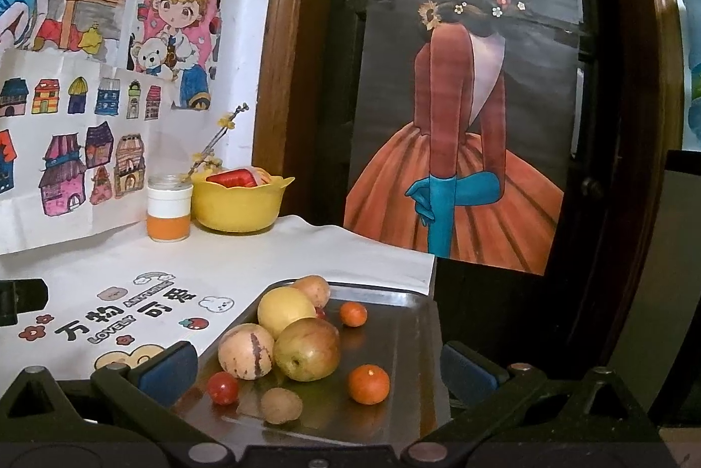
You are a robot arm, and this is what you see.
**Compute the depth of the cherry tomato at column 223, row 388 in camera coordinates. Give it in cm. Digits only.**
25.9

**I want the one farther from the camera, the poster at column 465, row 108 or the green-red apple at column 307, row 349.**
poster

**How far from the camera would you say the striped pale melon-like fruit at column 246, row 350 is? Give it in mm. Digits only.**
283

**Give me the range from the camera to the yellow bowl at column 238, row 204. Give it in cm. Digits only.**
64.2

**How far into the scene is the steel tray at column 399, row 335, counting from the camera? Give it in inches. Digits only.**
14.9

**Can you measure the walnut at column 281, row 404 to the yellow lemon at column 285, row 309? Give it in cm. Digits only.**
10.8

